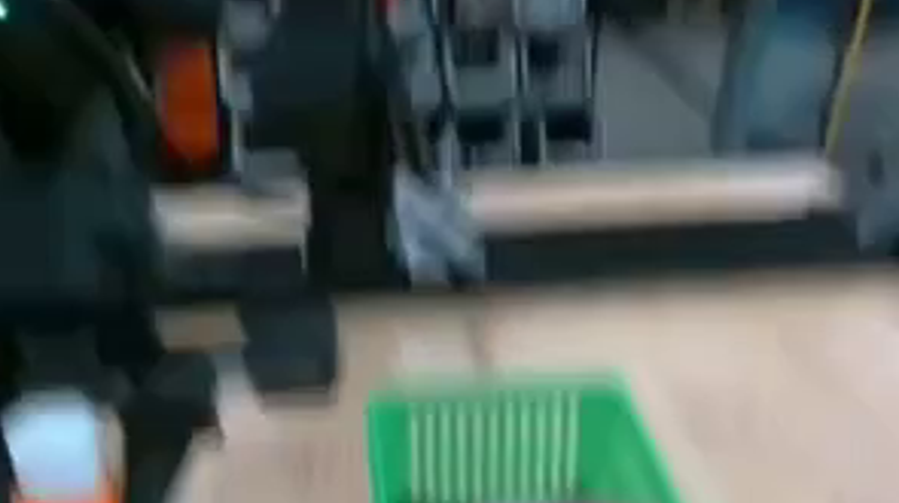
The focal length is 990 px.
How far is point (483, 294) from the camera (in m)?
0.616
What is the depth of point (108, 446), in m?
0.310
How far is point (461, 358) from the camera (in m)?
0.558
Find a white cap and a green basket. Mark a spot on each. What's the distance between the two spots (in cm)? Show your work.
White cap: pixel (53, 422), depth ≈ 30.5 cm
Green basket: pixel (519, 443), depth ≈ 43.5 cm
Gap in the image plane ≈ 16.1 cm
Depth gap = 43.5 − 30.5 = 13.0 cm
Straight-line distance = √(gap in the image plane² + depth gap²) = √(16.1² + 13.0²) = 20.7 cm
